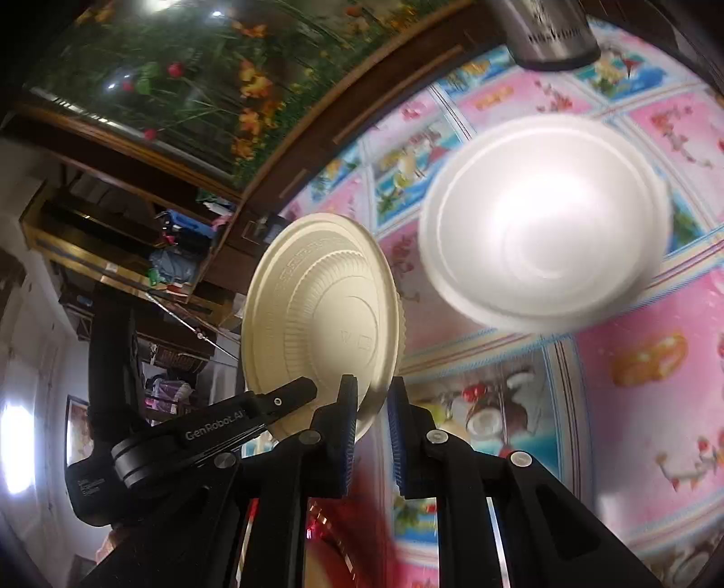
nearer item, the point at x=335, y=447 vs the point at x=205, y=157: the point at x=335, y=447
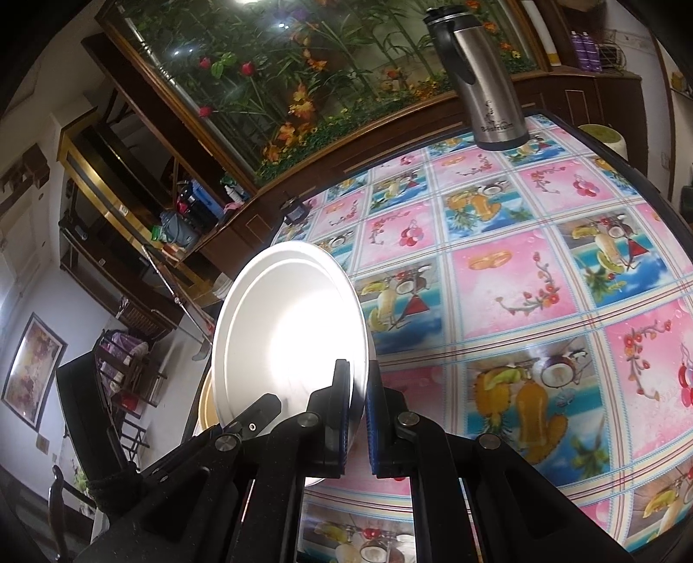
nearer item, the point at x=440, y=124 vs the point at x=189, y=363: the point at x=440, y=124
